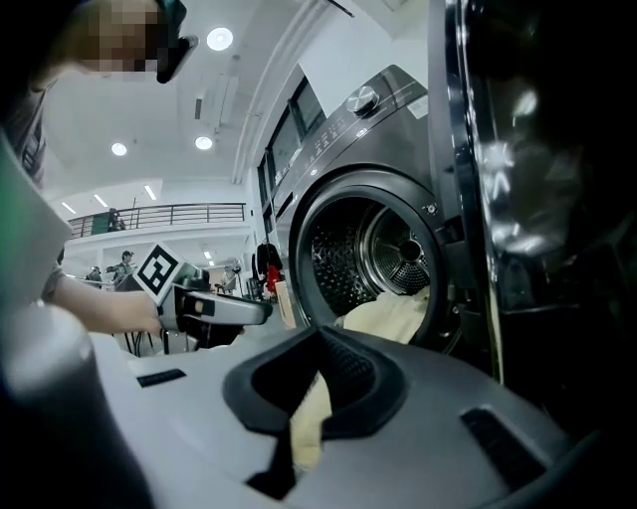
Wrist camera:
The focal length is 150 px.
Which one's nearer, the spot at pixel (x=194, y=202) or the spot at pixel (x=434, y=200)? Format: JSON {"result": "spot at pixel (x=434, y=200)"}
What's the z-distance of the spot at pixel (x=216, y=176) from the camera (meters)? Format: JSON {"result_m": 4.98}
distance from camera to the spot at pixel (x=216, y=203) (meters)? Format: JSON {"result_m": 4.84}
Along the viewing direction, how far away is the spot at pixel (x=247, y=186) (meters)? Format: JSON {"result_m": 5.15}
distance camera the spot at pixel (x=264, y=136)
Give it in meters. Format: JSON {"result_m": 3.64}
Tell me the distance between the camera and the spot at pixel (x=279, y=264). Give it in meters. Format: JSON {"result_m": 3.45}
